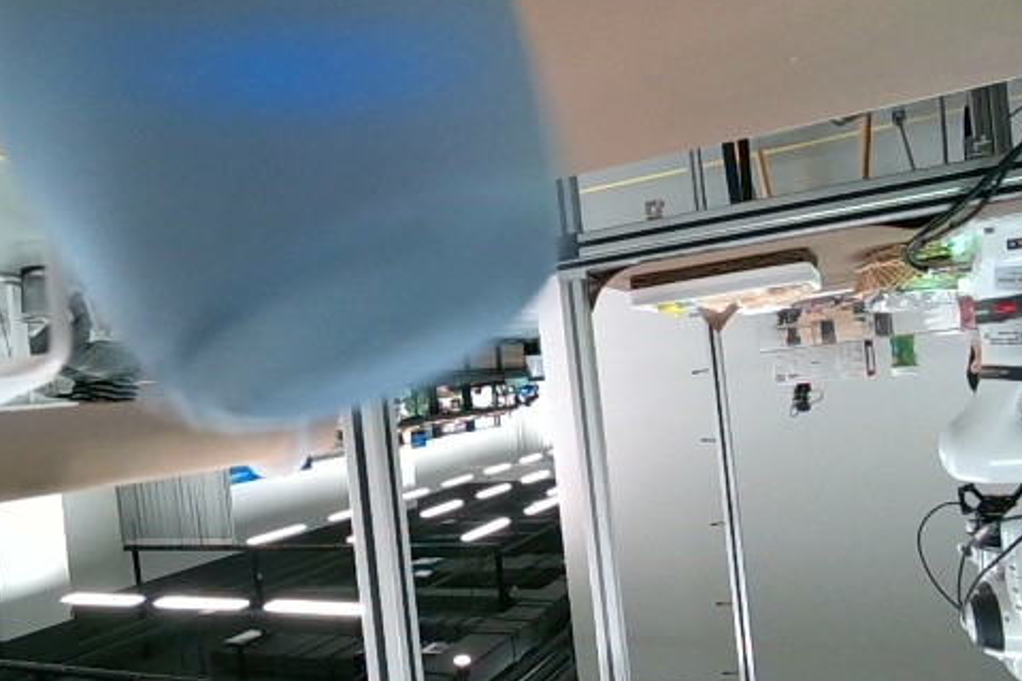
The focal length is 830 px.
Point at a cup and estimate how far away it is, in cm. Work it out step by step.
Position in the image: (239, 150)
Edges: (14, 167), (517, 30)
Apparent size = sqrt((517 - 14)^2 + (167 - 30)^2) = 521 px
True size ≈ 7.2 cm
Distance = focal length * true size / apparent size = 830 * 7.2 / 521 = 11.5 cm
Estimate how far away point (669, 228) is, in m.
1.171
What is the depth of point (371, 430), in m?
0.885
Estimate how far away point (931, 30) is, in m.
0.445
